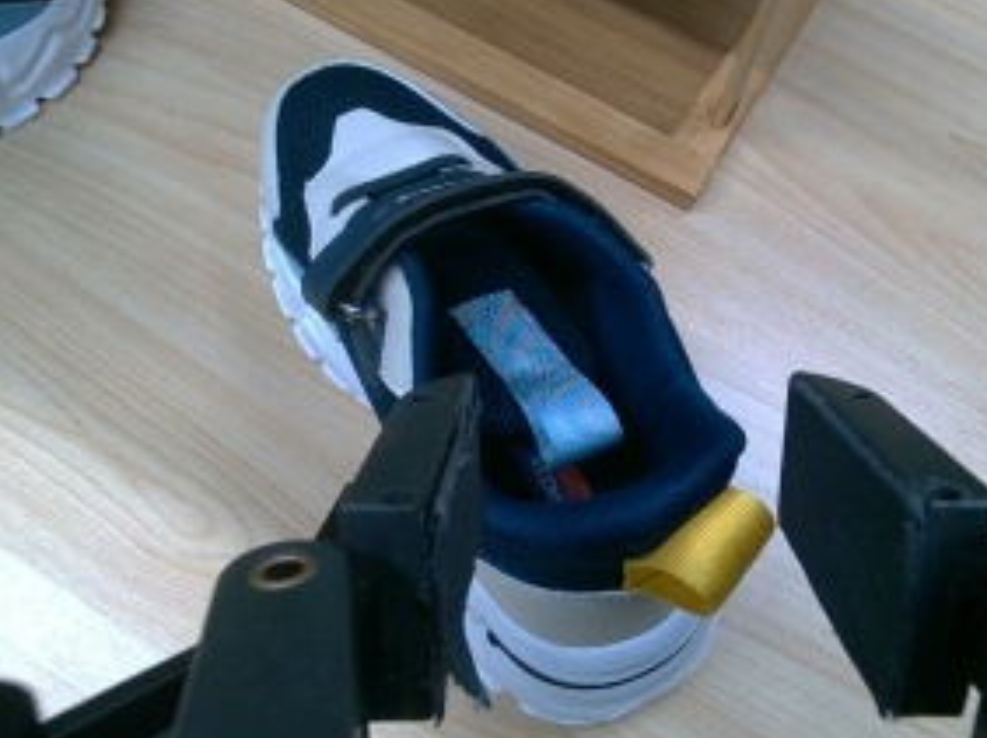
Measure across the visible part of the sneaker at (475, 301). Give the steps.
Real size: about 21.5 cm
Edges: (346, 63), (681, 681)
Size in the image = sqrt((681 - 346)^2 + (681 - 63)^2) = 703 px
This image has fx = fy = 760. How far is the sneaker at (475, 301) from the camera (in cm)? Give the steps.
Depth = focal length * real size / size in the image = 760 * 21.5 / 703 = 23.2 cm
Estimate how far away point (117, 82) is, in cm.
29.1
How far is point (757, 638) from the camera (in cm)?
23.7
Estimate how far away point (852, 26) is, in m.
0.346
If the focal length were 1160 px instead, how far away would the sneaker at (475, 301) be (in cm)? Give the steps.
Depth = focal length * real size / size in the image = 1160 * 21.5 / 703 = 35.5 cm
